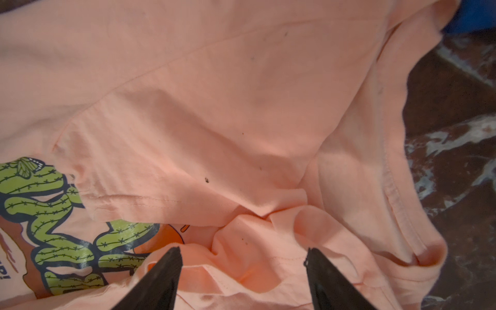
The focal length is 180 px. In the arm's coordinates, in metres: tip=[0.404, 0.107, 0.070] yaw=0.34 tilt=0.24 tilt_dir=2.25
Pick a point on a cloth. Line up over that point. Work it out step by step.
Cloth: pixel (219, 113)
Going straight down, the gripper lands at: (245, 202)
Offset right in the image ≈ -0.019 m
Offset up in the image ≈ 0.069 m
Image right, in the arm's axes = (cos(yaw), sin(yaw)) = (cos(0.34), sin(0.34)) = (0.943, 0.333)
Image up, in the arm's axes = (-sin(yaw), cos(yaw)) = (-0.333, 0.943)
Move = offset right × image right + offset up × image up = -0.019 × (0.943, 0.333) + 0.069 × (-0.333, 0.943) = (-0.041, 0.059) m
New position = tip + move = (0.404, 0.107) + (-0.041, 0.059) = (0.363, 0.166) m
Length of the move = √((-0.041)² + 0.059²) = 0.072 m
Lined up before the move (within 0.02 m)? 0.072 ≥ 0.02, so no
